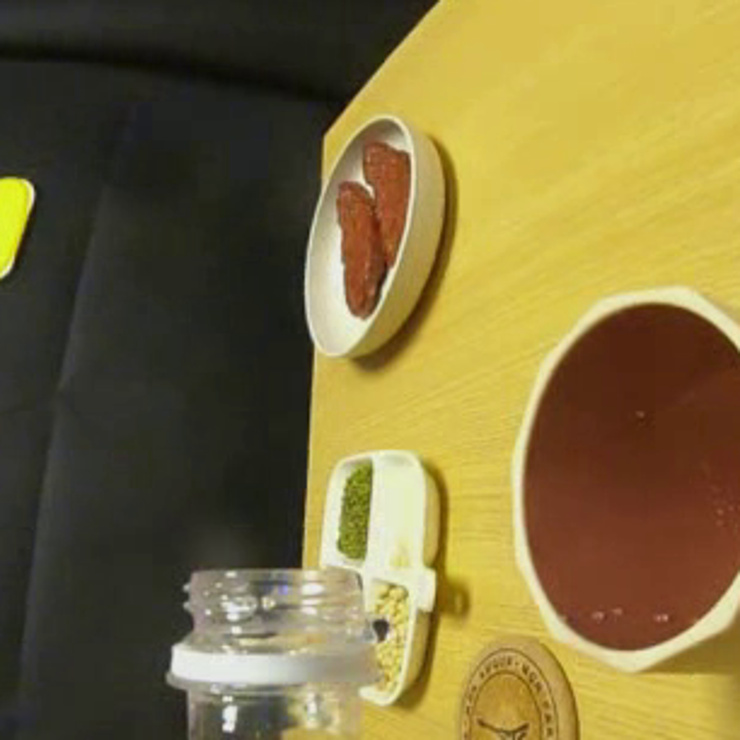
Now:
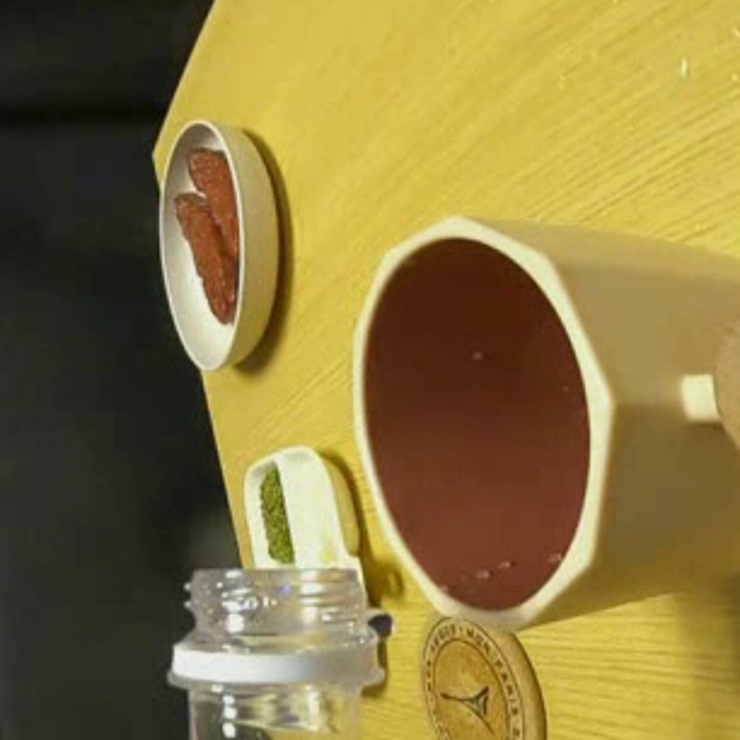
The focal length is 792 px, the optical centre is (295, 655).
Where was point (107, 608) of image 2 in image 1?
[152, 557]
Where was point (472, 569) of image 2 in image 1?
[590, 608]
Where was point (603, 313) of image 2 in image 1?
out of view
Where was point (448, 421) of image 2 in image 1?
[599, 468]
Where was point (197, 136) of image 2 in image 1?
[381, 131]
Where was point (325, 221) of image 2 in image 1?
[489, 245]
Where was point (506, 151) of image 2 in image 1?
[697, 226]
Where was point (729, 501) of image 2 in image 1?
out of view
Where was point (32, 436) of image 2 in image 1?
[135, 377]
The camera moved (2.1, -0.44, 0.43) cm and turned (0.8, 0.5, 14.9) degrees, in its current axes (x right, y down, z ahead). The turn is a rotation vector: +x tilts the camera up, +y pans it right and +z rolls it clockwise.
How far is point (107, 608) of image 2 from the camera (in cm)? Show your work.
In image 1: (152, 557)
Lens distortion: too large to triangulate
Depth ≈ 70.6 cm
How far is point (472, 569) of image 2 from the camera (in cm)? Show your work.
In image 1: (590, 608)
Lens distortion: too large to triangulate
Depth ≈ 16.5 cm
